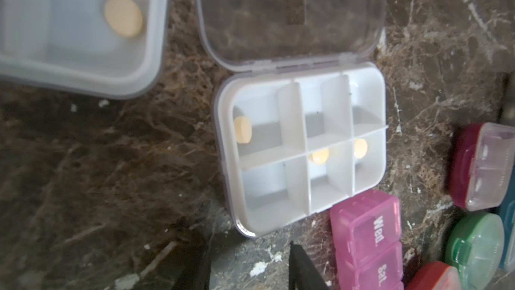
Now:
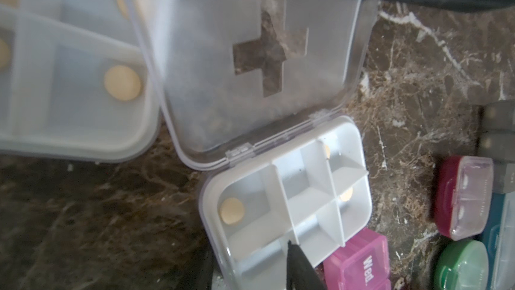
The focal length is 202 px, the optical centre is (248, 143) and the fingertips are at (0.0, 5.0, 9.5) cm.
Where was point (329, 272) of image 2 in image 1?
[338, 232]
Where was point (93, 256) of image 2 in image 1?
[101, 201]
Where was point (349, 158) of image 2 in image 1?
[369, 111]
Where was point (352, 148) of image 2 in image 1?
[373, 101]
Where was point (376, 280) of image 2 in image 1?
[387, 242]
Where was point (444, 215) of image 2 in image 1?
[460, 185]
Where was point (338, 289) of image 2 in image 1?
[347, 248]
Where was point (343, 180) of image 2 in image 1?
[360, 128]
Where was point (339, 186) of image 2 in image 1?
[357, 129]
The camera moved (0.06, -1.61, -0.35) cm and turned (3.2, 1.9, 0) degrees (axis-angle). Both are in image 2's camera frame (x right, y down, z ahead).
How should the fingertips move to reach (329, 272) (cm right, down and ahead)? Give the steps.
In image 1: (338, 232)
Lens distortion: small, but non-square pixels can throw off triangulation
Estimated depth ≈ 11.9 cm
Right of the camera ≈ 4.8 cm
Down from the camera ≈ 7.2 cm
From the fingertips = (right, down, depth) − fingertips = (4.8, 7.2, 11.9) − (0.0, 5.0, 9.5) = (4.8, 2.2, 2.4) cm
Is that point where the fingertips would close? no
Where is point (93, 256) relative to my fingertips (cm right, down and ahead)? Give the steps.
In image 1: (101, 201)
Lens distortion: small, but non-square pixels can throw off triangulation
Estimated depth ≈ 7.9 cm
Right of the camera ≈ -6.1 cm
Down from the camera ≈ 4.1 cm
From the fingertips = (right, down, depth) − fingertips = (-6.1, 4.1, 7.9) − (0.0, 5.0, 9.5) = (-6.1, -0.9, -1.6) cm
Is that point where the fingertips would close? no
